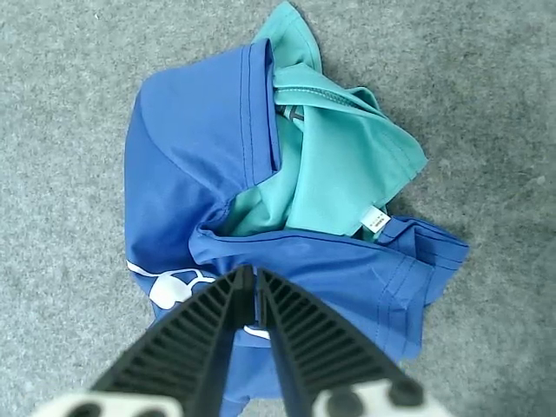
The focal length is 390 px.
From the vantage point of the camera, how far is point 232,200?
261mm

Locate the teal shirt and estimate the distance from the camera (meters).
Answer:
(347,174), 0.244 meters

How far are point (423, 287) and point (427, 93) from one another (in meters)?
0.134

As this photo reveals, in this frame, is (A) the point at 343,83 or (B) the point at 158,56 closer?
(A) the point at 343,83

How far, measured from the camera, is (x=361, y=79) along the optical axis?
0.938ft

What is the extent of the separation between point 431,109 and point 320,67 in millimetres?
84

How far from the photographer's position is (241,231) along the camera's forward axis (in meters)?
0.262

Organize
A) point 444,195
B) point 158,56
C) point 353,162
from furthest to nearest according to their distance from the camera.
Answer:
1. point 158,56
2. point 444,195
3. point 353,162

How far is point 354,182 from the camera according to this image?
24.5cm

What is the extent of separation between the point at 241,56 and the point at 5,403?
0.368m

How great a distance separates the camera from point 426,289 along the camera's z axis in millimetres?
244

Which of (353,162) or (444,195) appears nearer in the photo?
(353,162)

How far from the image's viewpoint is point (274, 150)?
0.234 m

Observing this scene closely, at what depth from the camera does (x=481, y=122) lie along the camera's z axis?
0.265m

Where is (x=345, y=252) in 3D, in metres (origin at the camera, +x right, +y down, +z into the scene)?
(0.043, 0.026, 0.244)

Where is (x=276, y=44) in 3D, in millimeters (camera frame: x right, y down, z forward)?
(0, -122, 290)

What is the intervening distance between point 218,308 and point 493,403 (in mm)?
239

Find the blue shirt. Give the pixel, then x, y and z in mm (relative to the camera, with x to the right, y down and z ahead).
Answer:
(188,166), at (-55, -27, 246)

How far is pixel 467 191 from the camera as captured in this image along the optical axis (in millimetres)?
265
